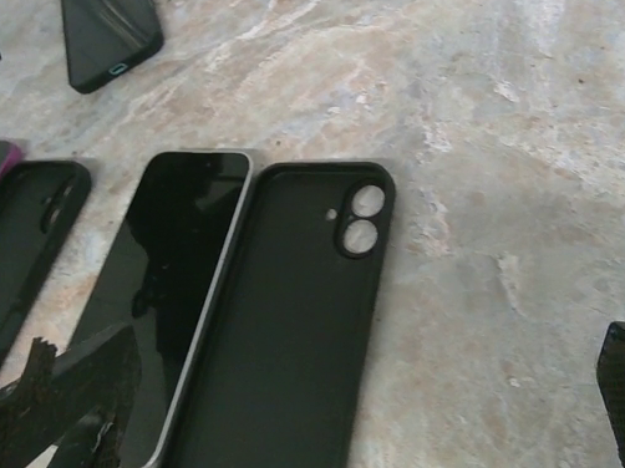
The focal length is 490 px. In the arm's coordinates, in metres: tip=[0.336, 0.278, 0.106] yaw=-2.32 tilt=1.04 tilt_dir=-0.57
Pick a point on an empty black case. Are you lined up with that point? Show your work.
Empty black case: pixel (311, 309)
Where the gripper would land if it went straight down: (452, 408)
Gap right in the picture ≈ -0.054 m
Gap up in the picture ≈ 0.040 m
Picture right, in the arm's axes = (cos(yaw), sin(yaw)) = (cos(-2.32), sin(-2.32)) = (-0.681, -0.732)
Picture up, in the arm's axes = (-sin(yaw), cos(yaw)) = (0.732, -0.681)
Move = gap right × picture right + gap up × picture up = -0.054 × (-0.681, -0.732) + 0.040 × (0.732, -0.681) = (0.066, 0.012) m
Target = tip + move = (0.336, 0.278) + (0.066, 0.012) = (0.402, 0.290) m
Distance to move = √(0.066² + 0.012²) = 0.067 m
Lined up (within 0.02 m)? 0.067 ≥ 0.02, so no
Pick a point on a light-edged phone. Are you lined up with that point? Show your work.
Light-edged phone: pixel (174, 271)
Where the gripper would land if it went straight down: (452, 408)
Gap right in the picture ≈ -0.122 m
Gap up in the picture ≈ 0.062 m
Picture right, in the arm's axes = (cos(yaw), sin(yaw)) = (cos(-2.32), sin(-2.32)) = (-0.681, -0.732)
Picture up, in the arm's axes = (-sin(yaw), cos(yaw)) = (0.732, -0.681)
Move = gap right × picture right + gap up × picture up = -0.122 × (-0.681, -0.732) + 0.062 × (0.732, -0.681) = (0.128, 0.047) m
Target = tip + move = (0.336, 0.278) + (0.128, 0.047) = (0.464, 0.325) m
Distance to move = √(0.128² + 0.047²) = 0.136 m
Lined up (within 0.02 m)? 0.136 ≥ 0.02, so no
